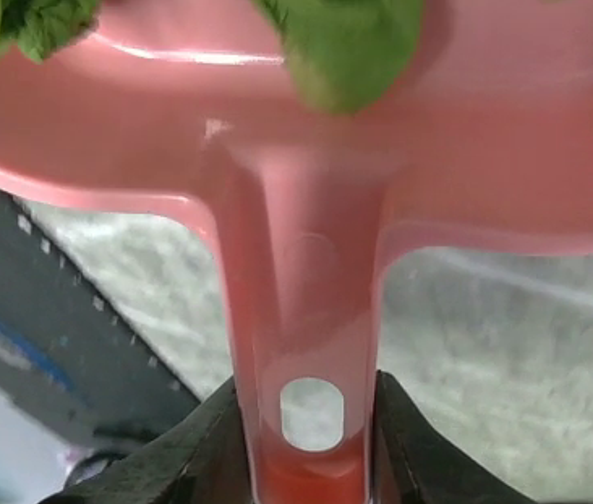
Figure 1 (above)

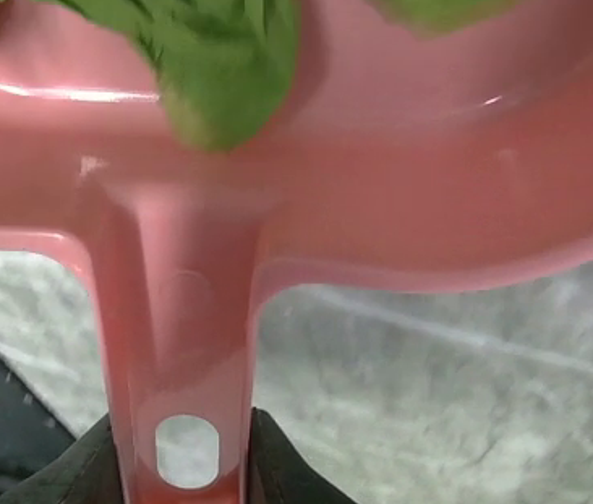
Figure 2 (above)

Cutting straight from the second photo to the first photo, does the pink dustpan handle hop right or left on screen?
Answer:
Right
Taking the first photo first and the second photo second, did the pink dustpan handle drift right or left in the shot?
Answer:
Left
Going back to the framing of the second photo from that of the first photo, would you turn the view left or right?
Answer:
Right
